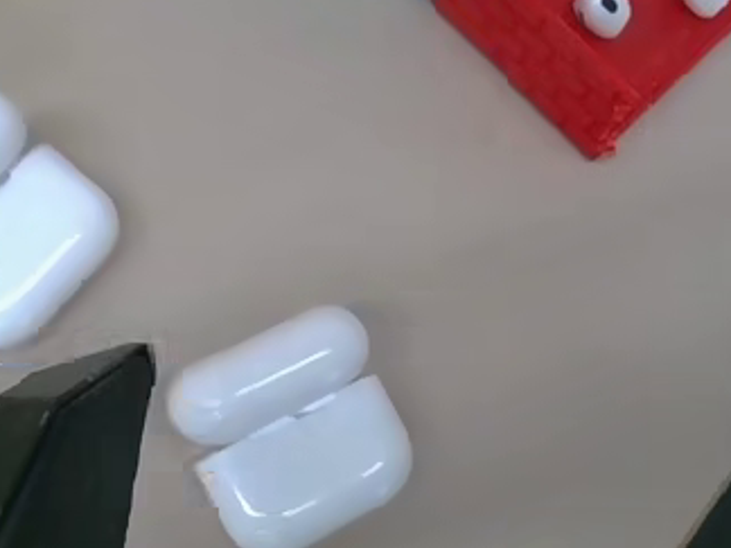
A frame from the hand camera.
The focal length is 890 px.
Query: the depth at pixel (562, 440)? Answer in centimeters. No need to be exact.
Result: Pixel (562, 440) sits about 23 centimeters away.
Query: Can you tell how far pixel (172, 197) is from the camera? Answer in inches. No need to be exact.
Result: Roughly 9 inches from the viewpoint.
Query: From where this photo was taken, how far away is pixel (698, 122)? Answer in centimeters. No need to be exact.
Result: Looks like 27 centimeters.
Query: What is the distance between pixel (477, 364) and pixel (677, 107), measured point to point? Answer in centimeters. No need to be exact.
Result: It comes to 11 centimeters.
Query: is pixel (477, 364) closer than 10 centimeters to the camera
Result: No.
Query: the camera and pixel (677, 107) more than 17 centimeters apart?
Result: Yes.
